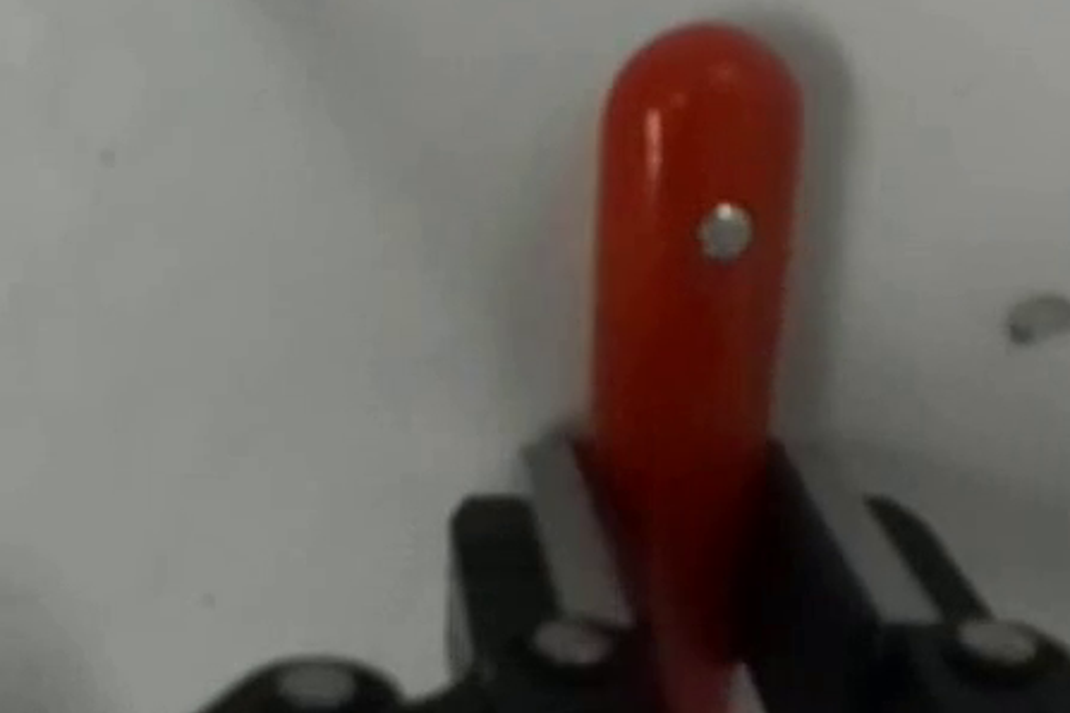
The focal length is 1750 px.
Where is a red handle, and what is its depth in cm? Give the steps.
Position in the image: (695, 161)
Opposite edges: (591, 384), (775, 396)
Size in pixels = √((775 - 591)² + (396 - 384)²) = 184 px
Physical size ≈ 1.7 cm
Distance = focal length · physical size / size in pixels = 1750 · 1.7 / 184 = 16.2 cm
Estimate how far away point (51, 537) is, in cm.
18.0
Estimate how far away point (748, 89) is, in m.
0.150
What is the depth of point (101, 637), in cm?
18.3
